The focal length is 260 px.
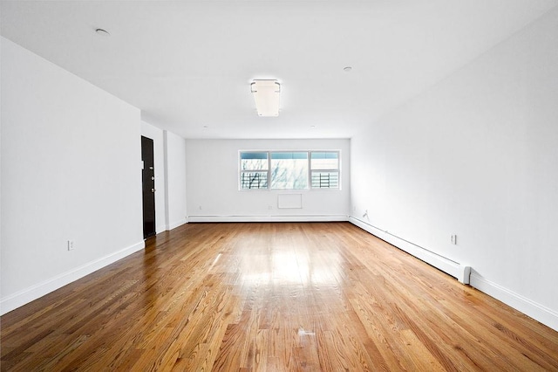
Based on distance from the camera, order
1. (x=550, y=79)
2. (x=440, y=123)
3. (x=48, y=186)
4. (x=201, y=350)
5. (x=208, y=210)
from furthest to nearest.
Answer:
(x=208, y=210) → (x=440, y=123) → (x=48, y=186) → (x=550, y=79) → (x=201, y=350)

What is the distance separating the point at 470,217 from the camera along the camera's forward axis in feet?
9.12

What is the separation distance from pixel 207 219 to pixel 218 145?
83.4 inches

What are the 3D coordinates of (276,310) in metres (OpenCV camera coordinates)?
(-0.02, 1.03, 2.19)

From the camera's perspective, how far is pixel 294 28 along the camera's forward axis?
215cm

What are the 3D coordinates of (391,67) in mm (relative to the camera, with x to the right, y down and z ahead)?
(1220, -1286, 2869)

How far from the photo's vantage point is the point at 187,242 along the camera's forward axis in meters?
4.88

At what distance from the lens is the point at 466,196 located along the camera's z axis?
2.83 m

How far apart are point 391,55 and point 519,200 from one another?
1.73 m

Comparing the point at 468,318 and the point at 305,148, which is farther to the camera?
the point at 305,148

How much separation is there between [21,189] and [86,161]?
0.88m

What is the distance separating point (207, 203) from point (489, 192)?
21.0 feet

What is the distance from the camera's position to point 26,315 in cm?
214

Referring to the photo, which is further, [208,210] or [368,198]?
[208,210]

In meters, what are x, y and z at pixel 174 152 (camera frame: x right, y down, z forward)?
(-2.63, -0.85, 6.64)

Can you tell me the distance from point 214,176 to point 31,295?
5.21m

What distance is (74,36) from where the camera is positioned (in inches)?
87.9

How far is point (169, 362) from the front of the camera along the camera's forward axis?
1545mm

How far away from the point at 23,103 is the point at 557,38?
4.39m

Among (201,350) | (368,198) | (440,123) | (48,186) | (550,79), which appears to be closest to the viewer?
(201,350)

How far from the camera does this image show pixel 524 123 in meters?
2.18

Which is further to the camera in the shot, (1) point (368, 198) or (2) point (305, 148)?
(2) point (305, 148)

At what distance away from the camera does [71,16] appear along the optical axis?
78.0 inches
